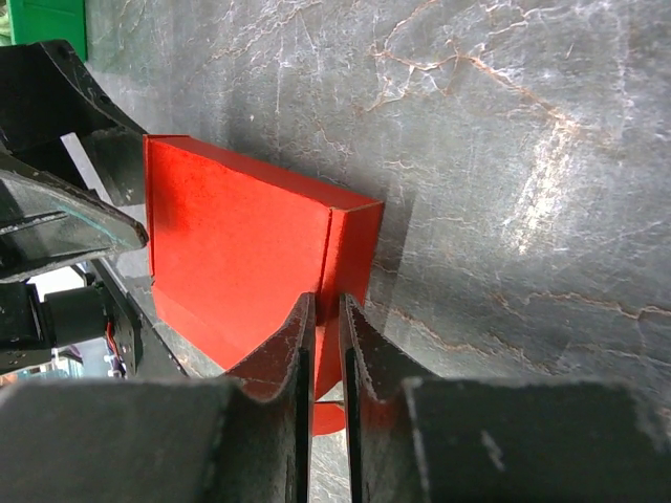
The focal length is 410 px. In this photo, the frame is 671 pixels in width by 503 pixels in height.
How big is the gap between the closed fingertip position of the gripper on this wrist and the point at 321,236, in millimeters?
25

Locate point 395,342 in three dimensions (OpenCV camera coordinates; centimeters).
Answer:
(2.4, 3.4, 15.7)

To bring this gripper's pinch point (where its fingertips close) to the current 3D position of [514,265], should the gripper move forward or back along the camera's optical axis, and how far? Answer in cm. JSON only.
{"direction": "back", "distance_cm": 3.2}

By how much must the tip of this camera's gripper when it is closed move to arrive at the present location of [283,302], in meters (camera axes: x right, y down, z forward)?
(-0.017, 0.001, 0.011)

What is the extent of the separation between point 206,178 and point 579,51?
14.0cm

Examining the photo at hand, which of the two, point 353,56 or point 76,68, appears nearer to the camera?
point 353,56

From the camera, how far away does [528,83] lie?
0.349 feet

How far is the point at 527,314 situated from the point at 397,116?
76 mm

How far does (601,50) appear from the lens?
9.4 cm

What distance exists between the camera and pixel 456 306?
0.133 meters

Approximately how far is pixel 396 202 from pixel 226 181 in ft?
0.233

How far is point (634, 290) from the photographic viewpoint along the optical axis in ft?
0.314

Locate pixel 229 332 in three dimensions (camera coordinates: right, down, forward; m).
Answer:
(-0.049, 0.038, 0.191)

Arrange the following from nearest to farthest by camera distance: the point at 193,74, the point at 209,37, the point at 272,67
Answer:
the point at 272,67
the point at 209,37
the point at 193,74

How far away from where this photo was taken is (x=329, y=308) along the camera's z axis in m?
0.146

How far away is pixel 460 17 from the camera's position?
117 millimetres

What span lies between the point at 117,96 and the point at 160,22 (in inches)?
4.78

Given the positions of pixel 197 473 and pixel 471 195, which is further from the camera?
pixel 471 195

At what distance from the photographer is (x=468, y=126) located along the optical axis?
12.1cm

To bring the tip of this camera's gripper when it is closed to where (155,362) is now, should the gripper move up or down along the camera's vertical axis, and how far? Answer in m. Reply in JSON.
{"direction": "down", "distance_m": 0.089}

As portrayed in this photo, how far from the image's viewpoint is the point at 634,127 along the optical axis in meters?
0.091

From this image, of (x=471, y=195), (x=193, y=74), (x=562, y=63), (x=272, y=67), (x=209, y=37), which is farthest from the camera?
(x=193, y=74)

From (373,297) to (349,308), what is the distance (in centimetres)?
3.8

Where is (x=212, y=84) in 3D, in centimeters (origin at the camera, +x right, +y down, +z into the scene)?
(-6.9, -9.6, 23.3)

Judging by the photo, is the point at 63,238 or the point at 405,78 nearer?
the point at 405,78

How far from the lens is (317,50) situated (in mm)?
164

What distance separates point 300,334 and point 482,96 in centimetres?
8.4
